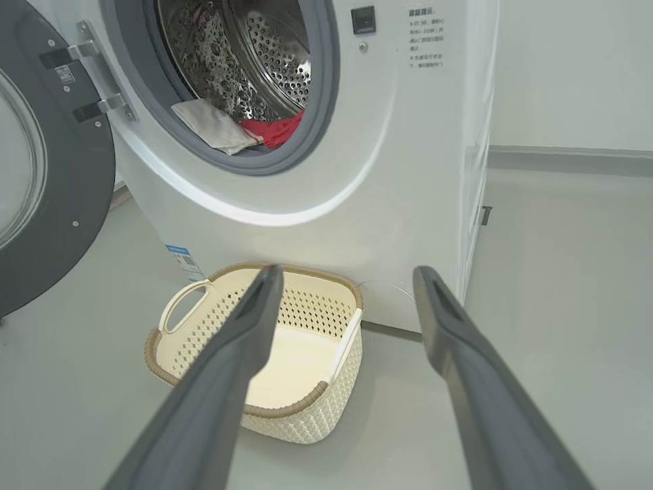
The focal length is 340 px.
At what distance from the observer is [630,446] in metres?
0.332

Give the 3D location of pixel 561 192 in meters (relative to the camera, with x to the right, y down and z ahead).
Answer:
(0.554, -0.123, 0.773)

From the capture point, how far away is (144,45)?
0.467 m

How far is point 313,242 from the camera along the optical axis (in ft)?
1.618

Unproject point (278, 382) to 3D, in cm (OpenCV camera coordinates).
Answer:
(-7.6, 21.9, 51.5)

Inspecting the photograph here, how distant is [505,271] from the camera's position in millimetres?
606

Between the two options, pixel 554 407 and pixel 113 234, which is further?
pixel 113 234

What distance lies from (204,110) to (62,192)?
0.234 m

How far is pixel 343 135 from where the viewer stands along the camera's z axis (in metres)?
0.396

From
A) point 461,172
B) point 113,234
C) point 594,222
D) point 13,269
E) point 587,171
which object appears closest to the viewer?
point 461,172

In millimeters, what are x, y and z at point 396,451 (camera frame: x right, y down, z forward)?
(88, 259, 395)

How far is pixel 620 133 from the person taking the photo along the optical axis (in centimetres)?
72.8

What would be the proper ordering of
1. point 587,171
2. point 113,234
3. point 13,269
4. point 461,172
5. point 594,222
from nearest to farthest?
point 461,172 → point 13,269 → point 594,222 → point 587,171 → point 113,234

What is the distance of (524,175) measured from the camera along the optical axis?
87.5 centimetres

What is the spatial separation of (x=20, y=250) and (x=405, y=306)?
0.526 meters

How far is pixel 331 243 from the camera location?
1.575 ft

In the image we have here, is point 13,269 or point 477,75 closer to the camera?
point 477,75

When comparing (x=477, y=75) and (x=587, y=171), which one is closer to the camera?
(x=477, y=75)

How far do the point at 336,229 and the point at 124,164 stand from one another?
38.6 cm

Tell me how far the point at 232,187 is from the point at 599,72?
2.586 feet

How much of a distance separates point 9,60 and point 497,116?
0.895 meters

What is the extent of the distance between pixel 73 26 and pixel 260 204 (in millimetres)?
325

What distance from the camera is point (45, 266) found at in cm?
45.5
